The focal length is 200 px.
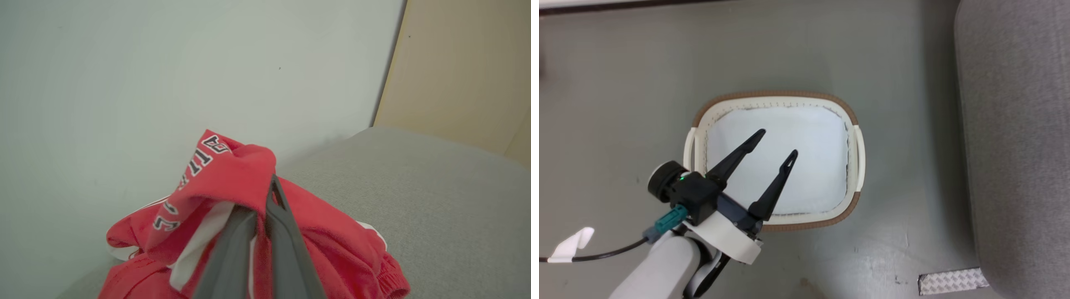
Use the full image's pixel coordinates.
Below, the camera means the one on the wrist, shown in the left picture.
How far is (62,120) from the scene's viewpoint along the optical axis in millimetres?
246

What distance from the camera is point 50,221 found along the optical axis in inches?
10.92

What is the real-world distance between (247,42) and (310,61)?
0.203 meters

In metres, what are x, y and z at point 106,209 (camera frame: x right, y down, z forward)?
(-0.260, 0.073, 0.327)

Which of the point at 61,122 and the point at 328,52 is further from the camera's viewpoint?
the point at 328,52

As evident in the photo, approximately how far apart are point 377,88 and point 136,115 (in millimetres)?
936

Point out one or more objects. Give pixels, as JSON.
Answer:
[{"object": "seat", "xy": [414, 187]}, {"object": "red clothing", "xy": [232, 175]}]

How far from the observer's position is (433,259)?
200mm

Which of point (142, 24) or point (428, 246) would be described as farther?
point (142, 24)

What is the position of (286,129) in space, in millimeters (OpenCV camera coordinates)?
(65, -100, 562)

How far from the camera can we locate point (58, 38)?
0.704 ft

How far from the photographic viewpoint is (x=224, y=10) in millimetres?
323

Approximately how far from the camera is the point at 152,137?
1.081 ft

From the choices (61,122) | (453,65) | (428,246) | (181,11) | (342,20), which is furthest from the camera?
(453,65)

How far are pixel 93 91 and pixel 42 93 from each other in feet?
0.166

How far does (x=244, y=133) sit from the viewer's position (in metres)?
0.460

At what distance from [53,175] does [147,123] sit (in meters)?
0.140

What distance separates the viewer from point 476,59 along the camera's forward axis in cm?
63.3
